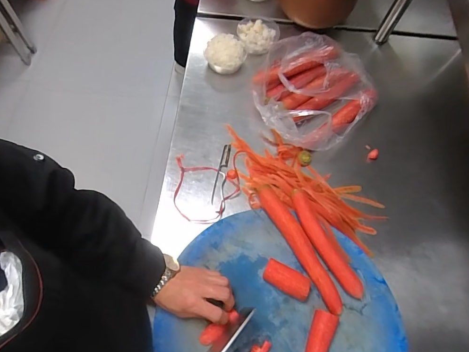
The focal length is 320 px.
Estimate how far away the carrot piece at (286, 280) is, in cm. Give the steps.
Edge pixels: (264, 268), (310, 292)
Physical size ~ 8.8 cm
Apparent size = sqrt((310 - 264)**2 + (292 - 268)**2) = 52 px
Distance from the camera = focal length * physical size / apparent size = 320 * 8.8 / 52 = 54.2 cm
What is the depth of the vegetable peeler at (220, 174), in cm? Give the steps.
Edge pixels: (226, 144), (218, 215)
Physical size ~ 16.0 cm
Apparent size = sqrt((226 - 218)**2 + (215 - 144)**2) = 71 px
Distance from the camera = focal length * physical size / apparent size = 320 * 16.0 / 71 = 72.1 cm
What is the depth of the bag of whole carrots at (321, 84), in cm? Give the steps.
Edge pixels: (267, 53), (352, 129)
Physical size ~ 26.2 cm
Apparent size = sqrt((352 - 267)**2 + (129 - 53)**2) = 114 px
Distance from the camera = focal length * physical size / apparent size = 320 * 26.2 / 114 = 73.5 cm
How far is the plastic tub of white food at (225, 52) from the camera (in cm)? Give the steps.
Edge pixels: (203, 54), (246, 54)
Physical size ~ 11.4 cm
Apparent size = 246 - 203 = 43 px
Distance from the camera = focal length * physical size / apparent size = 320 * 11.4 / 43 = 84.8 cm
